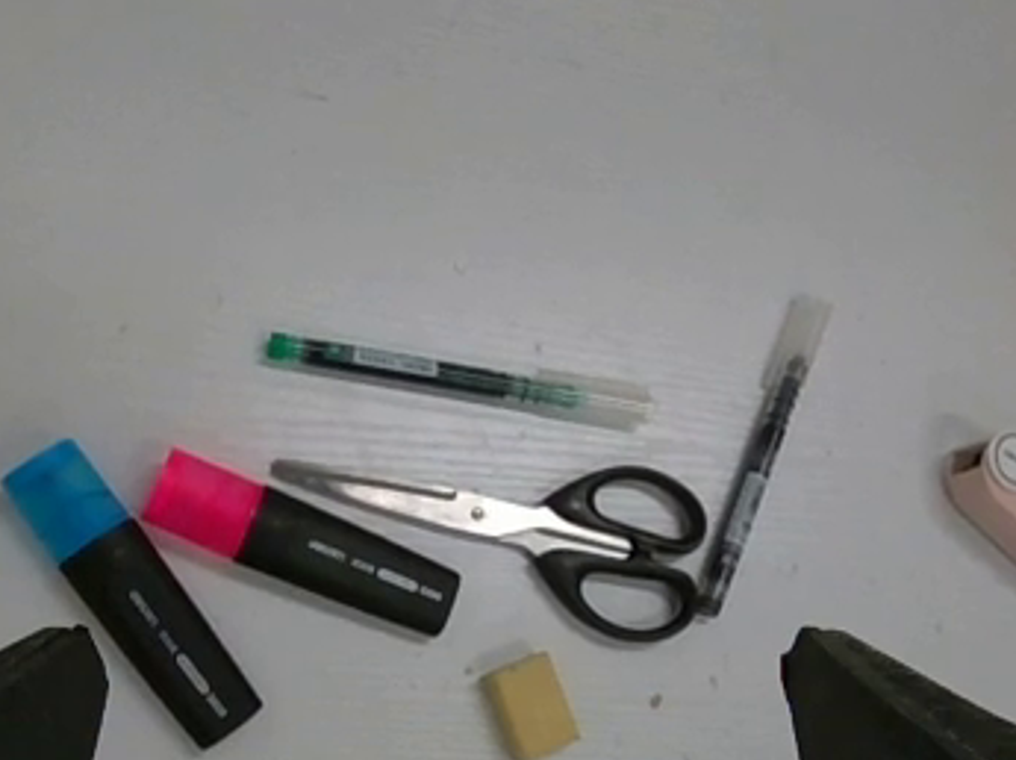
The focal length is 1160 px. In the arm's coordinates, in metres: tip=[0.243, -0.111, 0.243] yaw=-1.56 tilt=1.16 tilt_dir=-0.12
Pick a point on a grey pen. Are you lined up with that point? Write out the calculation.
Grey pen: at (805, 325)
Going straight down, the gripper lands at: (250, 755)
Gap right in the picture ≈ 0.212 m
Gap up in the picture ≈ 0.173 m
Picture right, in the arm's axes = (cos(yaw), sin(yaw)) = (cos(-1.56), sin(-1.56)) = (0.011, -1.000)
Picture up, in the arm's axes = (-sin(yaw), cos(yaw)) = (1.000, 0.011)
Move = gap right × picture right + gap up × picture up = 0.212 × (0.011, -1.000) + 0.173 × (1.000, 0.011) = (0.175, -0.210) m
New position = tip + move = (0.243, -0.111) + (0.175, -0.210) = (0.418, -0.321) m
Distance to move = √(0.175² + (-0.210)²) = 0.273 m
Lined up (within 0.02 m)? 0.273 ≥ 0.02, so no
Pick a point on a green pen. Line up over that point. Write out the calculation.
Green pen: at (608, 405)
Going straight down, the gripper lands at: (250, 755)
Gap right in the picture ≈ 0.122 m
Gap up in the picture ≈ 0.128 m
Picture right, in the arm's axes = (cos(yaw), sin(yaw)) = (cos(-1.56), sin(-1.56)) = (0.011, -1.000)
Picture up, in the arm's axes = (-sin(yaw), cos(yaw)) = (1.000, 0.011)
Move = gap right × picture right + gap up × picture up = 0.122 × (0.011, -1.000) + 0.128 × (1.000, 0.011) = (0.129, -0.121) m
New position = tip + move = (0.243, -0.111) + (0.129, -0.121) = (0.372, -0.232) m
Distance to move = √(0.129² + (-0.121)²) = 0.177 m
Already lined up (within 0.02 m)? 0.177 ≥ 0.02, so no
